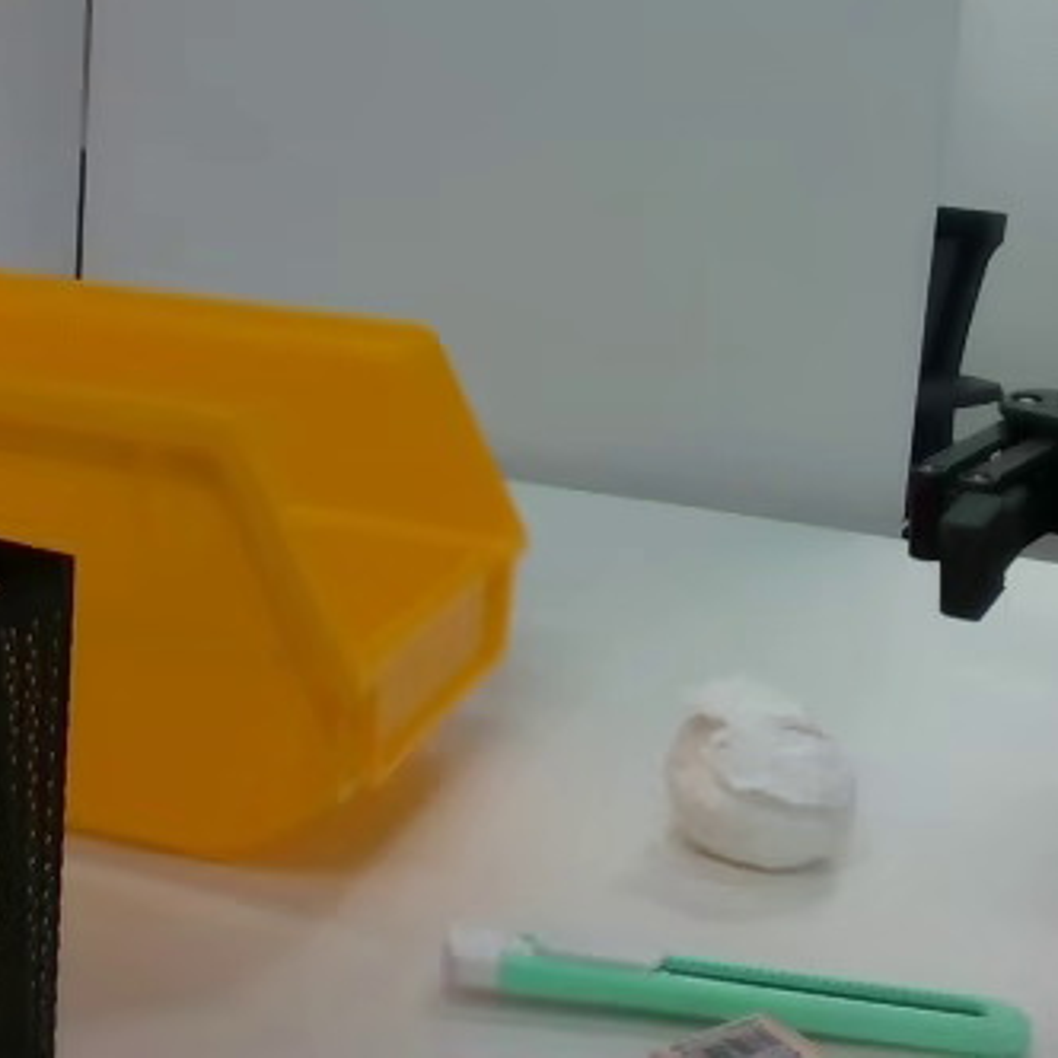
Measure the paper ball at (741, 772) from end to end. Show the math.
Actual span ≈ 5.0 cm
Endpoints: (670, 749), (851, 809)
Apparent span = √((851 - 670)² + (809 - 749)²) = 191 px
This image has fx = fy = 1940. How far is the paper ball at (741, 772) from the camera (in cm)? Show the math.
Depth = focal length · actual span / apparent span = 1940 · 5.0 / 191 = 50.8 cm
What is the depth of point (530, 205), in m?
0.888
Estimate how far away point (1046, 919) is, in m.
0.492
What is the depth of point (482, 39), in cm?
88.2
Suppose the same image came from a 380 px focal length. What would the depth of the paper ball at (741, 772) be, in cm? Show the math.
Depth = focal length · actual span / apparent span = 380 · 5.0 / 191 = 9.9 cm
